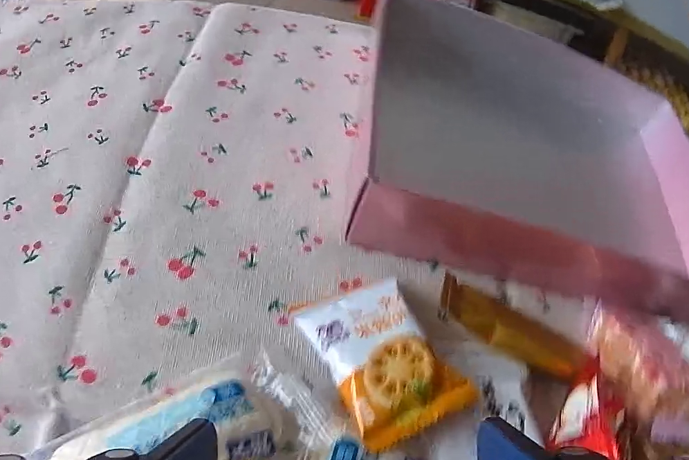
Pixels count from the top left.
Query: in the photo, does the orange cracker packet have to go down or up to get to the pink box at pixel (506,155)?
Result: Up.
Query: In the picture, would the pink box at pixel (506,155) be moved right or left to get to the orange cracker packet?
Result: Left.
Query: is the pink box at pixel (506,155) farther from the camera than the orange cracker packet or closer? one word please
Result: Farther.
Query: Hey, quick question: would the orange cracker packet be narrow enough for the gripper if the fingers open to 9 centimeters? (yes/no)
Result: Yes.
